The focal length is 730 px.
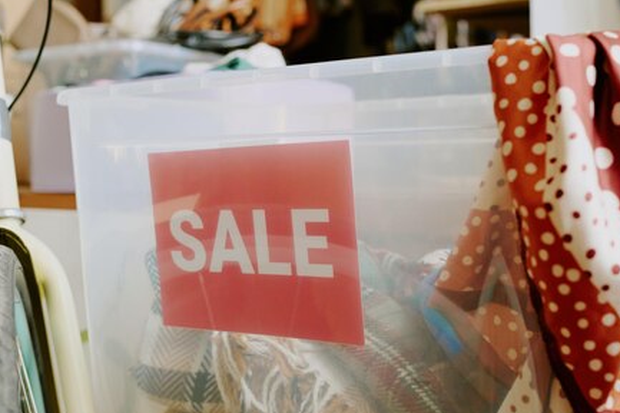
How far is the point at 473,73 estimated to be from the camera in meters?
0.50

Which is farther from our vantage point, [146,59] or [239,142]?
[146,59]

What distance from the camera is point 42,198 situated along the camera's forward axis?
104 centimetres

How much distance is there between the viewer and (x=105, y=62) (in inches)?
51.4

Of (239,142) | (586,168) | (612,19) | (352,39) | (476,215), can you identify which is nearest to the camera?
(586,168)

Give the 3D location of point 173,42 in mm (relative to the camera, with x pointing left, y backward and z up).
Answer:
(259, -1373, 312)

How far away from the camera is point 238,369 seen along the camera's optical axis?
0.61 m

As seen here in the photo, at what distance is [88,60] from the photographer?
1318 millimetres

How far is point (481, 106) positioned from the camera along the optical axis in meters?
0.51

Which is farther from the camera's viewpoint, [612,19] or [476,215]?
[612,19]

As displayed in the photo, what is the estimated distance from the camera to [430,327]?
1.79 feet

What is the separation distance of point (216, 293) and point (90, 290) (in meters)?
0.18

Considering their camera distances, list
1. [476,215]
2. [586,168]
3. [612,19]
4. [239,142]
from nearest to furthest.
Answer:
[586,168]
[476,215]
[239,142]
[612,19]

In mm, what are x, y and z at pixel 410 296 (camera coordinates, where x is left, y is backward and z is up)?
(-76, -556, -68)

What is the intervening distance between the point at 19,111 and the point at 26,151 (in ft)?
0.26

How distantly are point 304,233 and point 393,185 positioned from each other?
0.08m

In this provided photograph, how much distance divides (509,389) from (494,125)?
18 cm

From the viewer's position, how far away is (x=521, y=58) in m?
0.46

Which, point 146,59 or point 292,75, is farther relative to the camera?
point 146,59

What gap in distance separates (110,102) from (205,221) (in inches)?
6.3

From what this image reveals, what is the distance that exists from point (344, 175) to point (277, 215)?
7 cm

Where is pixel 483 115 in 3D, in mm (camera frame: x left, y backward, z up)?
(-121, -505, 64)

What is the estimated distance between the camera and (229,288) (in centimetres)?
60
